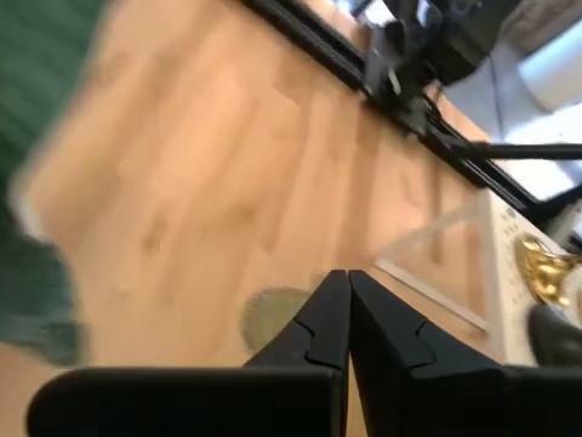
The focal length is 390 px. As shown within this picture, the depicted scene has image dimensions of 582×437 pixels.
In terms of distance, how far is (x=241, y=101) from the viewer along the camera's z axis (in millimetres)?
457

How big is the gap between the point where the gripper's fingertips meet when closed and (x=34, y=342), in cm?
24.1

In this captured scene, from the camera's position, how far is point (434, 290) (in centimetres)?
48.5

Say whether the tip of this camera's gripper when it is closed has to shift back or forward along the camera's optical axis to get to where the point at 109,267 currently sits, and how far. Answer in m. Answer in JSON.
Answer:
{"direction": "forward", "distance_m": 0.194}

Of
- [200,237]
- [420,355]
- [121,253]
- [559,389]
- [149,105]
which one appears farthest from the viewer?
[149,105]

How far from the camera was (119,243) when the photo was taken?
1.031 ft

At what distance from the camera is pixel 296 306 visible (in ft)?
1.22

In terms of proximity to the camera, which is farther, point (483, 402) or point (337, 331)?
point (337, 331)

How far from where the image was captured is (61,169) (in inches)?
12.45

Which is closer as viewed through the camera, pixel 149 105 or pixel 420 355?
pixel 420 355

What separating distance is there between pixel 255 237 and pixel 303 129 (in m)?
0.18

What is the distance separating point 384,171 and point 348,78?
158 mm

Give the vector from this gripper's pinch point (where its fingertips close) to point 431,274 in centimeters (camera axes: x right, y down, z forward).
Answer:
(16.5, 5.3, 38.8)

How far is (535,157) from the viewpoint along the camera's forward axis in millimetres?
595

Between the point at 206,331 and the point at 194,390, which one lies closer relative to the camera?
the point at 194,390

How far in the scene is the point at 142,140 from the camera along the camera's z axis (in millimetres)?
366

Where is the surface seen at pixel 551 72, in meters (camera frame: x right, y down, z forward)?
(2.620, -1.473, 3.790)

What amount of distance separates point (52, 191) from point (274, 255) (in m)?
0.19

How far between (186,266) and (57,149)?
13.7 cm

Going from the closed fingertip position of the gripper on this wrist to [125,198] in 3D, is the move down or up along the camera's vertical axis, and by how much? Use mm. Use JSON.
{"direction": "up", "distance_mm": 37}

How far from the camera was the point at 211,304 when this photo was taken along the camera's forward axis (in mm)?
330

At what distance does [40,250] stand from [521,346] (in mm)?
341

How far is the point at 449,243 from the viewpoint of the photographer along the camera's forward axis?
1.807 feet

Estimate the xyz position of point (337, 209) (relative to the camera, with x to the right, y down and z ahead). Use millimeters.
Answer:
(55, -11, 461)

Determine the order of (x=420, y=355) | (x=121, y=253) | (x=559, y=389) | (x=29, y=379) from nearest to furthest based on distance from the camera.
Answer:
(x=559, y=389) < (x=420, y=355) < (x=29, y=379) < (x=121, y=253)

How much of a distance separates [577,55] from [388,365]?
474.0 cm

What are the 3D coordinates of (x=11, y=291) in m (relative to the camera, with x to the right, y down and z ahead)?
(-0.178, 0.047, 0.257)
